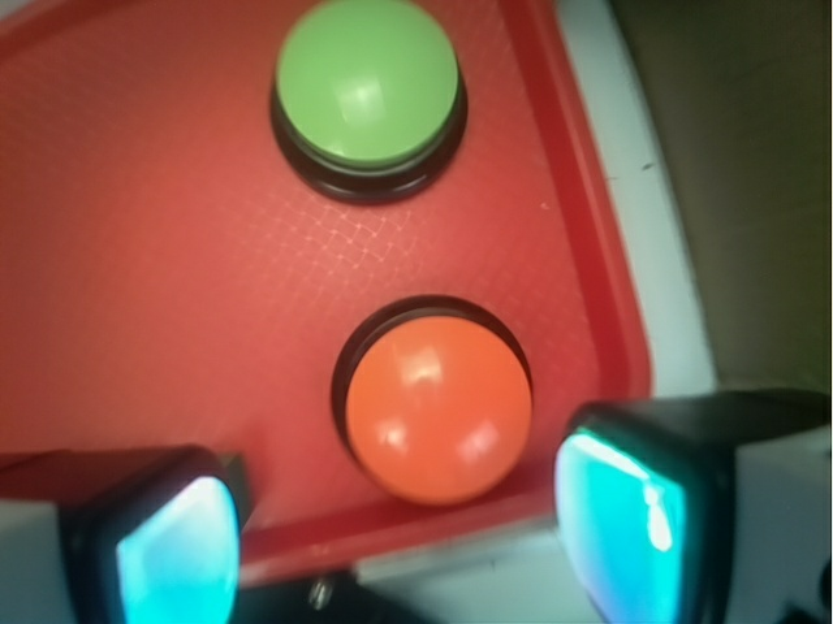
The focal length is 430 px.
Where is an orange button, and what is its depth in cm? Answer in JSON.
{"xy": [436, 408], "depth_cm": 16.1}
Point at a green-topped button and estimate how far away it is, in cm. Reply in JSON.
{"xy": [368, 86], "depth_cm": 16.1}
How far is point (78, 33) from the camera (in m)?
0.20
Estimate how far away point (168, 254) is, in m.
0.20
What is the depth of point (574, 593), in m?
0.20
